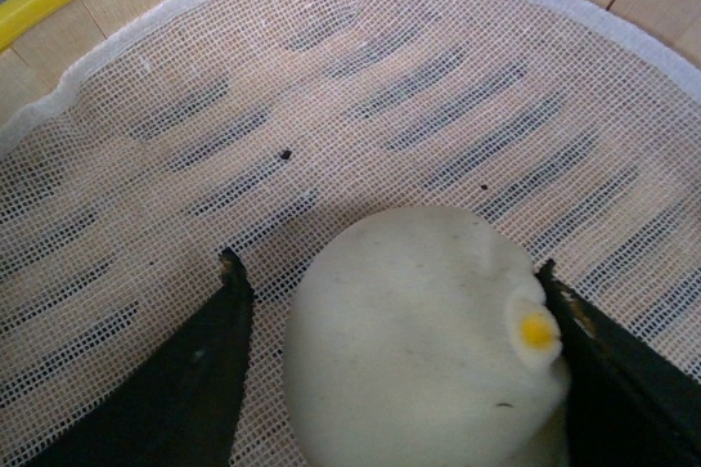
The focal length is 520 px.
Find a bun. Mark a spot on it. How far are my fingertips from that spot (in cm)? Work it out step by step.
Where the fingertips would meet: at (383, 292), depth ~ 10.2 cm
Bun: at (425, 355), depth ~ 7.4 cm
Forward = object depth - fingertip depth = 7.4 - 10.2 = -2.8 cm
Right of the fingertips ~ 0.4 cm
Down from the fingertips ~ 0.3 cm
Distance = sqrt(forward**2 + right**2 + down**2) = sqrt((-2.8)**2 + 0.4**2 + 0.3**2) = 2.8 cm
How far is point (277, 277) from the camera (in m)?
0.120
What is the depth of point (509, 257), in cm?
8.4
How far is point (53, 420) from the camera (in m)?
0.105
